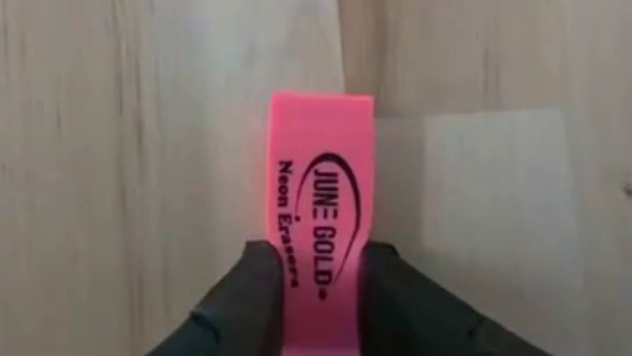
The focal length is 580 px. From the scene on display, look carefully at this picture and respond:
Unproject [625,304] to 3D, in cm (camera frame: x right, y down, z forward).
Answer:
(5.7, 2.3, 11.1)

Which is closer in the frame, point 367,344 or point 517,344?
point 517,344

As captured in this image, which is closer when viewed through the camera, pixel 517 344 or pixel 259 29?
pixel 517 344

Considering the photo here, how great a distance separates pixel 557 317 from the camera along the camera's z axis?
110 millimetres

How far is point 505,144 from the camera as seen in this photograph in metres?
0.11

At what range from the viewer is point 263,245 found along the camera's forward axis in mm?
100

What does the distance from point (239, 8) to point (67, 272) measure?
0.06 metres

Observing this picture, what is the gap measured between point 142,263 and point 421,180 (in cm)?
5.3

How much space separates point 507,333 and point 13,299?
0.267ft

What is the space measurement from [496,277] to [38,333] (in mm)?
83

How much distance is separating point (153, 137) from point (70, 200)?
19mm

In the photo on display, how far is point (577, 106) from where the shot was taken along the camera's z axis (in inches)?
4.47

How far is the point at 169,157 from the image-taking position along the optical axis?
0.342ft

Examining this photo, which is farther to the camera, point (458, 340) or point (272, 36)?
point (272, 36)

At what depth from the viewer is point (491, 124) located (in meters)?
0.11

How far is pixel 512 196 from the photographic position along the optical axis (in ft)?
0.36

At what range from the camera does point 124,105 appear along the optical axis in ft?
0.34

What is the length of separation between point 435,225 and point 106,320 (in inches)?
2.42

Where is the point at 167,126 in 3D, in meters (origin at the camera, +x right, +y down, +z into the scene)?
(-0.027, -0.009, 0.105)

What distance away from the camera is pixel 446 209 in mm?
109

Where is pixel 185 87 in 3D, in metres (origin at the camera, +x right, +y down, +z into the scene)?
(-0.024, -0.017, 0.106)
